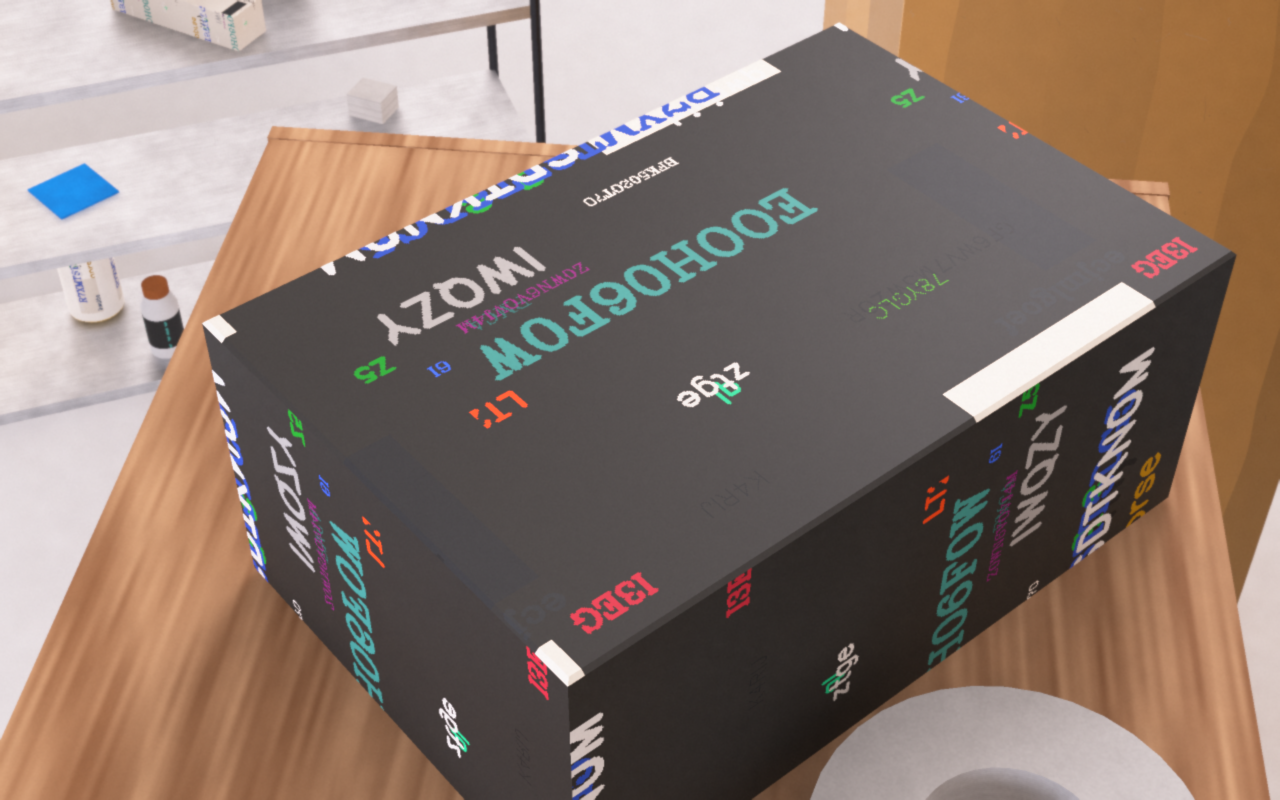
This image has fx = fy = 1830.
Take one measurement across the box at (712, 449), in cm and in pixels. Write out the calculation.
True size ~ 18.0 cm
Opposite edges: (317, 636), (1187, 226)
Size in the image = sqrt((1187 - 317)**2 + (636 - 226)**2) = 962 px
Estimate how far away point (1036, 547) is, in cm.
34.6
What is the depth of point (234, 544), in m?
0.369
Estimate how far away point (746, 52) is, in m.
2.667
